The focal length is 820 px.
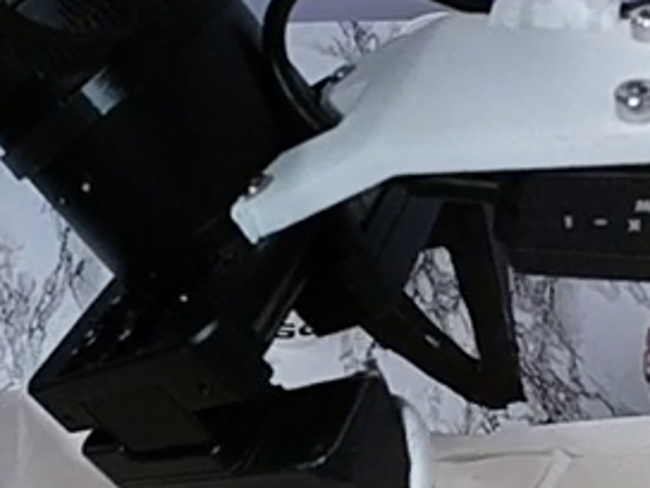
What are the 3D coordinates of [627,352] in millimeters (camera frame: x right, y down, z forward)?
(209, 77, 544)

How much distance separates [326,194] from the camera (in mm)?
140

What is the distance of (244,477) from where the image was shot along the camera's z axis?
14.3cm

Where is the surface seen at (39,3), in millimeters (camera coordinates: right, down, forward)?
(-46, -39, 124)

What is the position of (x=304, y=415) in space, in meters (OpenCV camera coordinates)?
(-0.003, 0.030, 0.143)

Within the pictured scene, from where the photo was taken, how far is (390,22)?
773 millimetres

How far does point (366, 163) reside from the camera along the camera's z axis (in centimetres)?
13.6

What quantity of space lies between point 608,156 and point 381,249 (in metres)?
0.053

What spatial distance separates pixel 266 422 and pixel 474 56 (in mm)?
75

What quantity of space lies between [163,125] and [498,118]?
57mm

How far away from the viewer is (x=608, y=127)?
0.111 m

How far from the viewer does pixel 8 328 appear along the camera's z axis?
1.675 feet

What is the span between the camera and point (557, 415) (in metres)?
0.510

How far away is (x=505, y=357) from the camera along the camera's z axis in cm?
21.5

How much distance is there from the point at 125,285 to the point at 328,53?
1.956 ft

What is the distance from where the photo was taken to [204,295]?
0.462ft

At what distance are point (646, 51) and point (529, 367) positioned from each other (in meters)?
0.434
